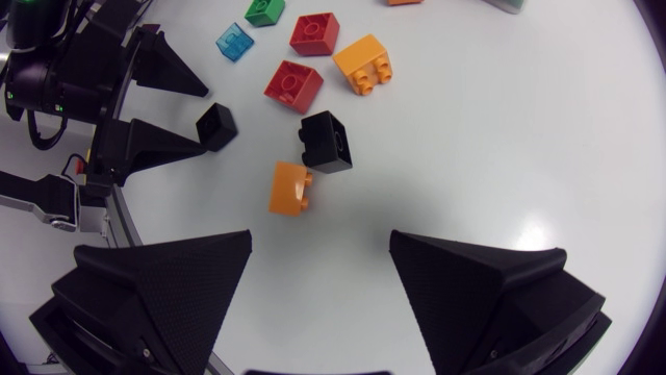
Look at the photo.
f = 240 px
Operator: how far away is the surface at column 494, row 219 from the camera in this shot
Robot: 11.9 centimetres
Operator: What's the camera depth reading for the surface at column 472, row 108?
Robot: 13.1 centimetres
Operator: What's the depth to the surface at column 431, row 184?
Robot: 13.8 centimetres
